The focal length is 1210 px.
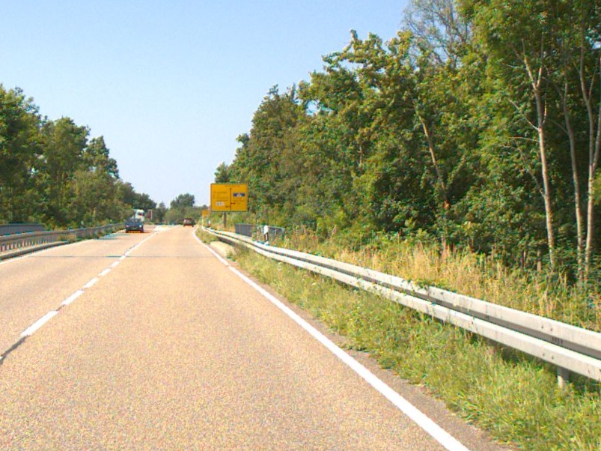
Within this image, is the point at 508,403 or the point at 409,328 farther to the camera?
the point at 409,328

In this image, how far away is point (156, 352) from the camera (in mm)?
13584

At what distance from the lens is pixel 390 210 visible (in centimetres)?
4006

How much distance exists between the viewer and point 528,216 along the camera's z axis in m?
27.7

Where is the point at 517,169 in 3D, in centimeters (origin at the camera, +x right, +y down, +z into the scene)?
(505, -125, 2883)

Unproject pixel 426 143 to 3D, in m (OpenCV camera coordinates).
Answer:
(3.66, -2.30, 35.86)

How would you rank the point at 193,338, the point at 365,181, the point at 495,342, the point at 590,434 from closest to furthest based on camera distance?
1. the point at 590,434
2. the point at 495,342
3. the point at 193,338
4. the point at 365,181

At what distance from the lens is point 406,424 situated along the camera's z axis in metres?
9.07

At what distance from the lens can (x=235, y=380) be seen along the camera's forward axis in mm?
11208

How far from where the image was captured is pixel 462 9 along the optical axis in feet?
81.6

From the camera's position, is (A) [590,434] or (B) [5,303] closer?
(A) [590,434]

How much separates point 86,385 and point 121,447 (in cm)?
304

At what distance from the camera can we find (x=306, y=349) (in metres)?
14.0

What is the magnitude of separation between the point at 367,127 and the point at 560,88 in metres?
8.80

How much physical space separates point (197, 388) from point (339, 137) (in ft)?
113

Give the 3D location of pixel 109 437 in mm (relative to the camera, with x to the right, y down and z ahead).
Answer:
(-1310, 1388, 8233)

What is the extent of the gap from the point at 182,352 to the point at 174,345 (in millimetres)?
647

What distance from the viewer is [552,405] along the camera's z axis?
8152 millimetres

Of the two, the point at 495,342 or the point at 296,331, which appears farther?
the point at 296,331

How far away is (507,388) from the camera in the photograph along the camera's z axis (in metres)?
9.21

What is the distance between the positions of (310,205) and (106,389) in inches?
2520

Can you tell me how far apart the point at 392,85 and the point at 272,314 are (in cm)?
1863

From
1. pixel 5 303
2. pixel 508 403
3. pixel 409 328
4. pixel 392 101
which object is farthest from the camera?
pixel 392 101
